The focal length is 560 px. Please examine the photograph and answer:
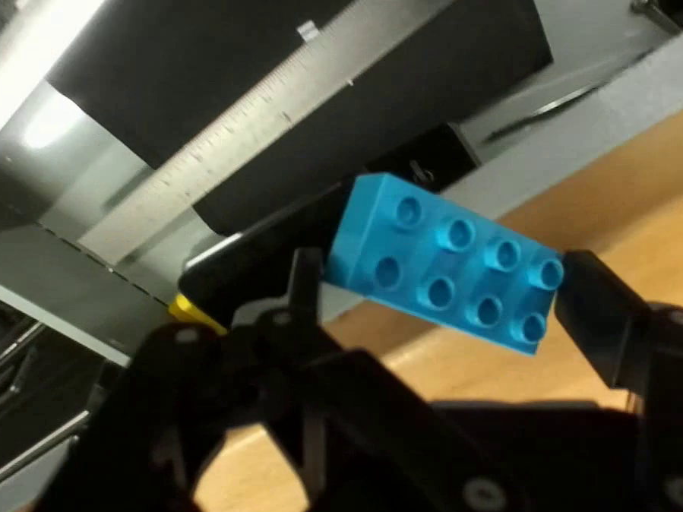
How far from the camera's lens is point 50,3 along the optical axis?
19.7 centimetres

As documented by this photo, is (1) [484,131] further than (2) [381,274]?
Yes

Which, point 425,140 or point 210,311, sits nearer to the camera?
point 425,140

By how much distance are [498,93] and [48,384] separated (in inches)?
15.84

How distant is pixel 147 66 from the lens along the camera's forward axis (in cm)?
25.2

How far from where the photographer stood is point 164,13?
23.6cm

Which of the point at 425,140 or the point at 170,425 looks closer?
the point at 170,425

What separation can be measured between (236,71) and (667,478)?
234 mm

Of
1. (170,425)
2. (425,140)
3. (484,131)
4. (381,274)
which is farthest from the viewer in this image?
(484,131)

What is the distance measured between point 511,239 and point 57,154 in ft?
0.90

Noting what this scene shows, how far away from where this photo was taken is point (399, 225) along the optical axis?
0.14 metres

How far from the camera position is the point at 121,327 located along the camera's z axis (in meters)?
0.36

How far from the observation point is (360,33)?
242 mm

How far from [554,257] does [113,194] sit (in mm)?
271

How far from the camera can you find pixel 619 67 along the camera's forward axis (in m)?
0.29

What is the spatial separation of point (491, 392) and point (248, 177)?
16.4 cm

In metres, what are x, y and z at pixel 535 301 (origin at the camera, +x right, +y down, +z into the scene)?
(0.055, 0.013, 0.158)

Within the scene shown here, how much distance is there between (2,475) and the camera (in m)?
0.41

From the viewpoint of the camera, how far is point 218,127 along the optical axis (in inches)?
10.82

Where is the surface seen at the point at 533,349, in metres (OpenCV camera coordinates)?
(0.055, 0.027, 0.160)

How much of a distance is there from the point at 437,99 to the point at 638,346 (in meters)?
0.17

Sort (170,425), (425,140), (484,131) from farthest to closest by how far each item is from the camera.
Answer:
(484,131), (425,140), (170,425)

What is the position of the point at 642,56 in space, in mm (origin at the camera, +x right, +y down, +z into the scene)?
(156, -103, 287)
